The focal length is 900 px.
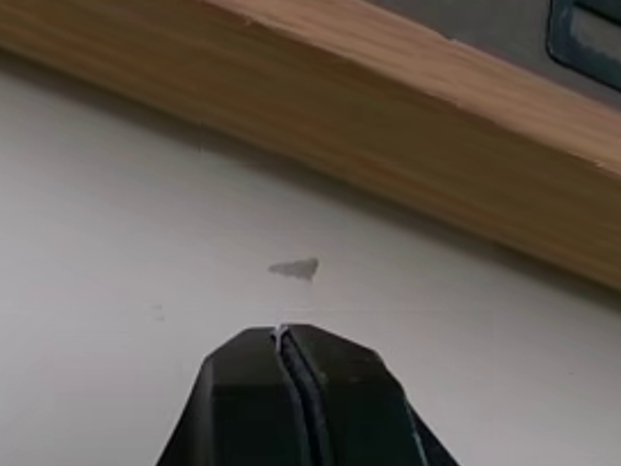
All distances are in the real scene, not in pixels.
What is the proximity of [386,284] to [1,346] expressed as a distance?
5.0 cm

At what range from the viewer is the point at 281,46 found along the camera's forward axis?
9.9 cm

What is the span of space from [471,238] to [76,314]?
57 millimetres

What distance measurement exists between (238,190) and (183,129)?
0.011m

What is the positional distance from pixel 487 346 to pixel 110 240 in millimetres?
52

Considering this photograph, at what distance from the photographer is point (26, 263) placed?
101 mm

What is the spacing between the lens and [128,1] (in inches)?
3.78

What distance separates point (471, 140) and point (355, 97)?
0.048ft

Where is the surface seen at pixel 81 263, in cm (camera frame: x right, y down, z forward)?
(-2.7, 0.4, 10.4)

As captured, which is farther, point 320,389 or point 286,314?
point 286,314

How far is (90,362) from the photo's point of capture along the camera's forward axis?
0.328 ft

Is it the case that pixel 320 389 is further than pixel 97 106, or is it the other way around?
pixel 97 106

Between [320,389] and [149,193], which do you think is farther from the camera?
[149,193]

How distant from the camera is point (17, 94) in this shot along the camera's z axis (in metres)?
0.109

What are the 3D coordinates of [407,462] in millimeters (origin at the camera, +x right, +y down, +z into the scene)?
(7, 17, 68)

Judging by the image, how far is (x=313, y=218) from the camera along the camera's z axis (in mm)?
120

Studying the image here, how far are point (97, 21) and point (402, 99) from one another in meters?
0.035

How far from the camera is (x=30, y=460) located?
0.303 ft

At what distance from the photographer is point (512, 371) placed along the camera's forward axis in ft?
0.404

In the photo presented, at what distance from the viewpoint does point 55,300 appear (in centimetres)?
10.1

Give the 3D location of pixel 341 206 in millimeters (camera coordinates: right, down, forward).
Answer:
(4, -3, 122)
